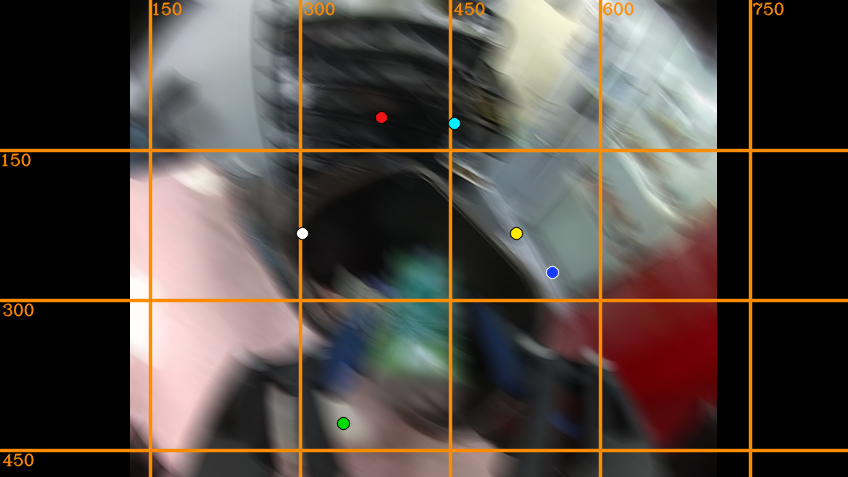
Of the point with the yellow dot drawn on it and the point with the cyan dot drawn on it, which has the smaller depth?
point with the cyan dot drawn on it

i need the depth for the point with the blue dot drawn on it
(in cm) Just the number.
102.1

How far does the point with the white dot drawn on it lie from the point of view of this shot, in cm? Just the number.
22.0

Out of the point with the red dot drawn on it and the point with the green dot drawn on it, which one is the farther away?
point with the red dot drawn on it

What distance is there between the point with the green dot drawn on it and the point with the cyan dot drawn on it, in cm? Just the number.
46.8

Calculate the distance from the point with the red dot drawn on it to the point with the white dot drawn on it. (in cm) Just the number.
33.6

